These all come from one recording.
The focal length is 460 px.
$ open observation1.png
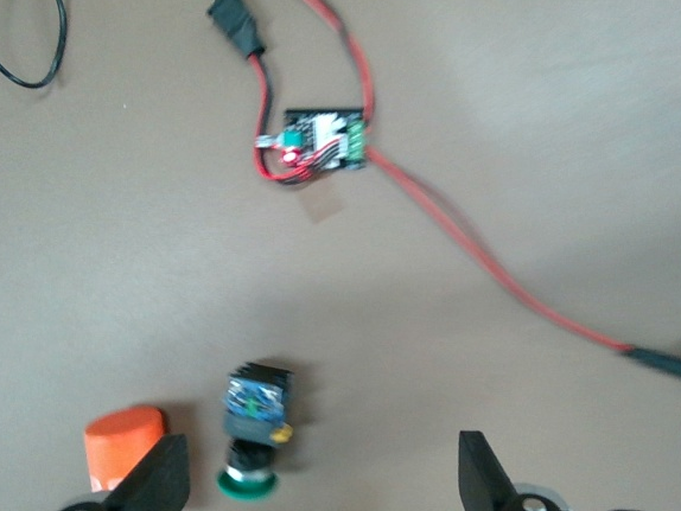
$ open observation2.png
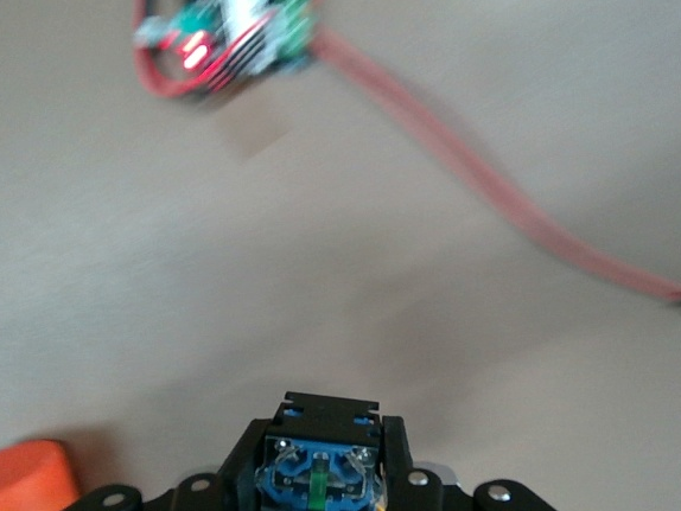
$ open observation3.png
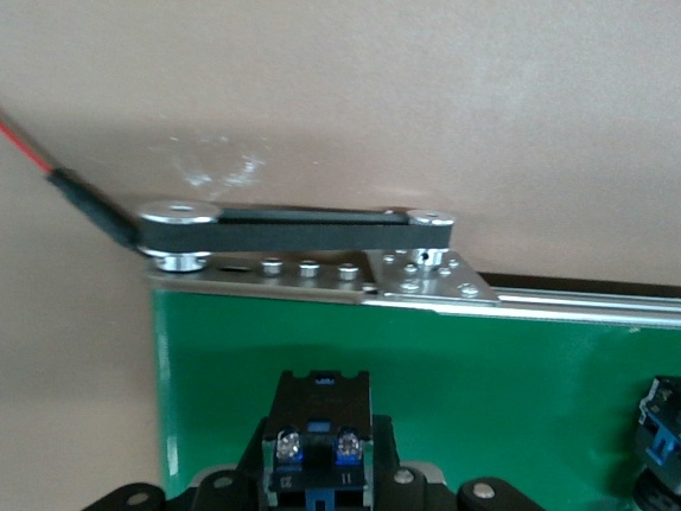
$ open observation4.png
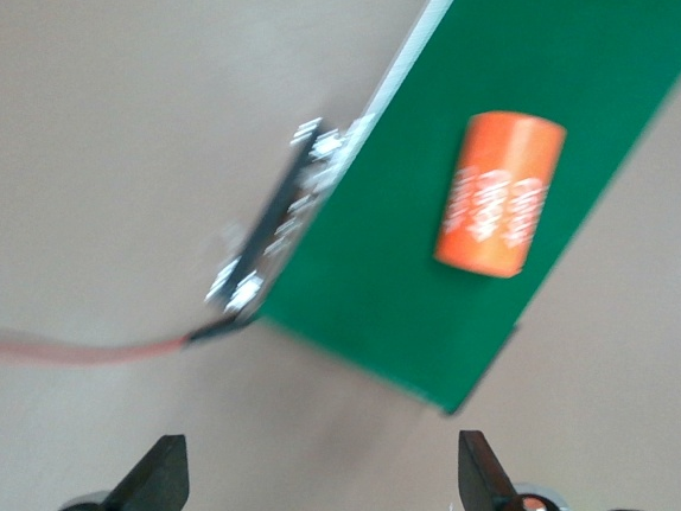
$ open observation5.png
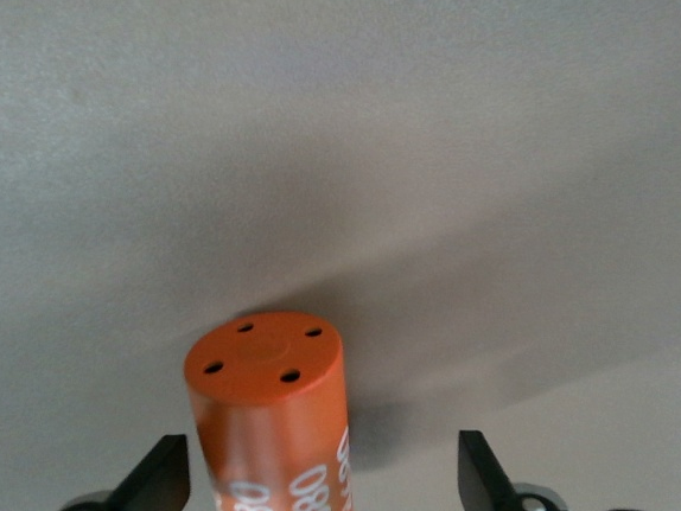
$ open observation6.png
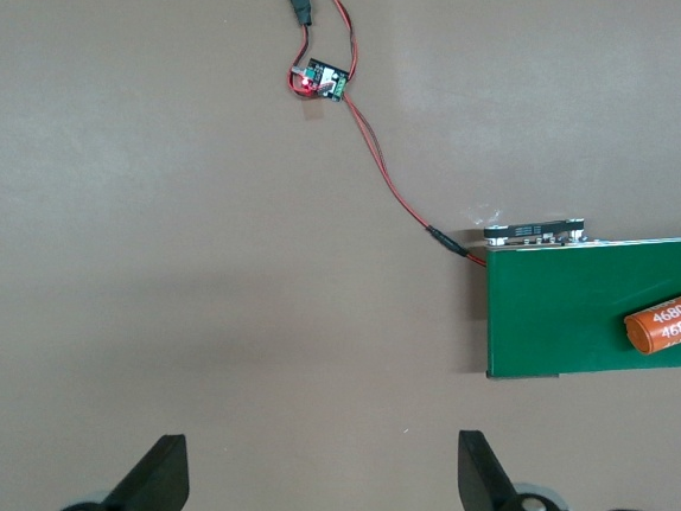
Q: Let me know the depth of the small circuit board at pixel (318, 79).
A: about 54.3 cm
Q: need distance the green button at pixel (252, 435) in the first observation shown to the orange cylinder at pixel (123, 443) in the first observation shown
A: about 8.3 cm
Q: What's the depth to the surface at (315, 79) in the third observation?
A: about 21.2 cm
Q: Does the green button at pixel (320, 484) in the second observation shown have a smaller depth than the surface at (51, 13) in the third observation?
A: yes
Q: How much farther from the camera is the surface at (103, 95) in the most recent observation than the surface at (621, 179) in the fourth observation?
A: 20.9 cm
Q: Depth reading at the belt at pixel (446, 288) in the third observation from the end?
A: about 28.1 cm
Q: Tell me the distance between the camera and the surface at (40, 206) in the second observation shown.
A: about 20.7 cm
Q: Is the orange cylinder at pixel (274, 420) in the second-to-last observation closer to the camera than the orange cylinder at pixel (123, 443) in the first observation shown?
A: yes
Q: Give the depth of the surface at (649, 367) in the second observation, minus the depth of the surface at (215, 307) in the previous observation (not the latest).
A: 5.5 cm
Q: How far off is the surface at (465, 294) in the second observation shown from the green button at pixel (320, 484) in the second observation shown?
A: about 10.8 cm
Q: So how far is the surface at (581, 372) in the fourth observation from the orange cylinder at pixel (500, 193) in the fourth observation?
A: about 23.5 cm
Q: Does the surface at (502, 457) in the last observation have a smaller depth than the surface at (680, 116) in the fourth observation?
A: no
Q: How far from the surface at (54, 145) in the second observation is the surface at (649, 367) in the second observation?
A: about 28.2 cm
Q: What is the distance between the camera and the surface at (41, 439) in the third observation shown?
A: about 26.3 cm
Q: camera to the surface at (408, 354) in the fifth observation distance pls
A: about 15.9 cm
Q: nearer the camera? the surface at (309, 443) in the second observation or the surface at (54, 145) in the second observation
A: the surface at (309, 443) in the second observation
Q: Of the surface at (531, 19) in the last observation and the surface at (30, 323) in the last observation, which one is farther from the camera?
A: the surface at (30, 323) in the last observation
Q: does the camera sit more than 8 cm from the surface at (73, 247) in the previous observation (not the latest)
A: yes
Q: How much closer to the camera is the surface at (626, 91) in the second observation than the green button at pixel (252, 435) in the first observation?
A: 9.7 cm
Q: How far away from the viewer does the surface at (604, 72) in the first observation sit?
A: about 24.9 cm
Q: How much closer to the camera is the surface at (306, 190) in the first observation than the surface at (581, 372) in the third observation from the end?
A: 10.6 cm
